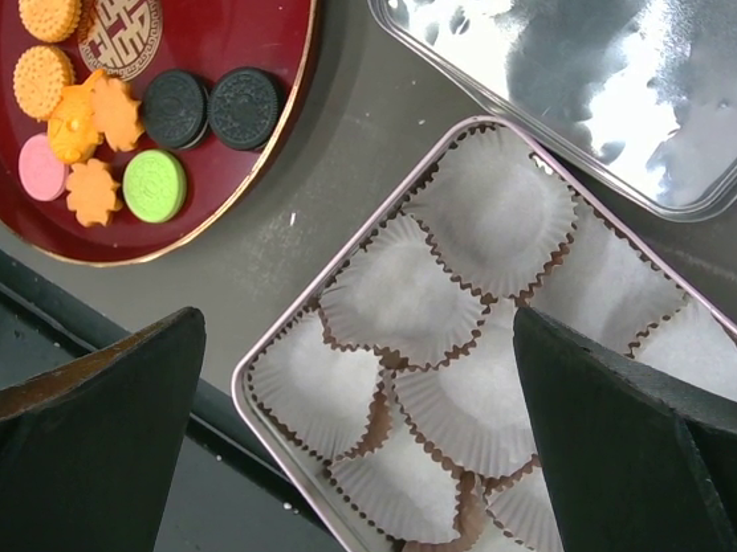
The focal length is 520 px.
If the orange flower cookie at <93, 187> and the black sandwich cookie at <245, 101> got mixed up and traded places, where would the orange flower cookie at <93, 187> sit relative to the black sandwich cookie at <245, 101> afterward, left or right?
Right.
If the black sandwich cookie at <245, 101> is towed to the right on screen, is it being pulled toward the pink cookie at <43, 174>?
No.
